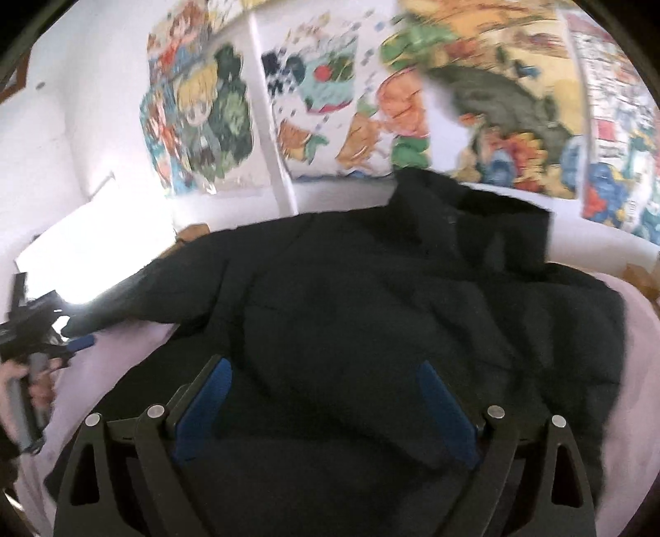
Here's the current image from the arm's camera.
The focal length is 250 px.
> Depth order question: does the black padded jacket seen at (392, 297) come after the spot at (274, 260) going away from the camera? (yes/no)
No.
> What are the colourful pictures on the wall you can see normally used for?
They are normally used to decorate a room.
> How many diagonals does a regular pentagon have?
A regular pentagon has five diagonals.
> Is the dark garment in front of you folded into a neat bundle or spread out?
Spread out
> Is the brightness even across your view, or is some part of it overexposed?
It's uneven, with an overexposed white patch on the left side.
